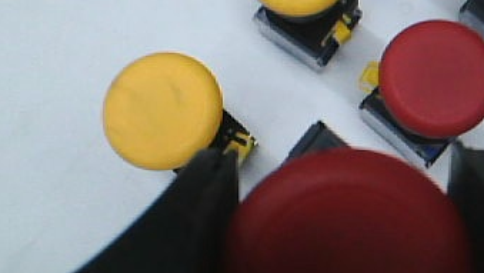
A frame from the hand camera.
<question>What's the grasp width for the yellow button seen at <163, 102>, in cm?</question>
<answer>Looks like 3.7 cm.</answer>
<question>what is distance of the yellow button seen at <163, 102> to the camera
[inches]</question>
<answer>I'd say 8.8 in.</answer>
